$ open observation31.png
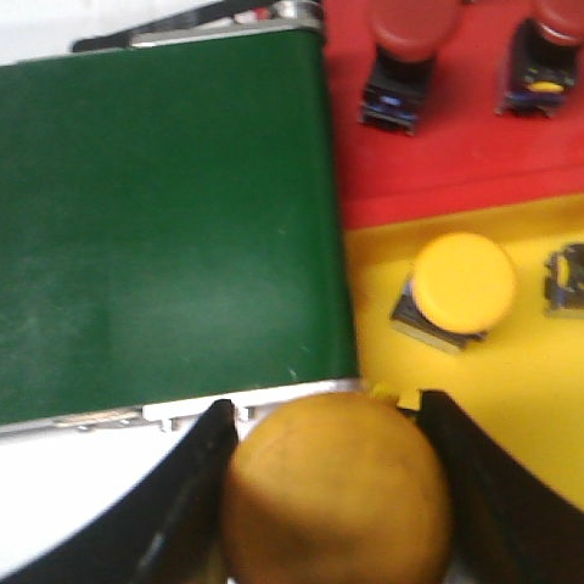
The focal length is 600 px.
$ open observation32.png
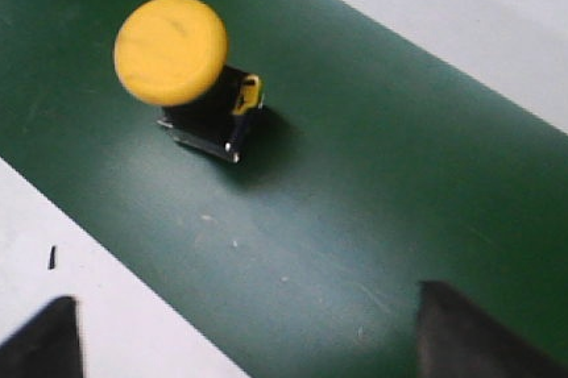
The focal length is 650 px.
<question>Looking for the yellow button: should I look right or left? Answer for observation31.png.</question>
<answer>Right</answer>
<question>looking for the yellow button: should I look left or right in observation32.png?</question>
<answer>Left</answer>
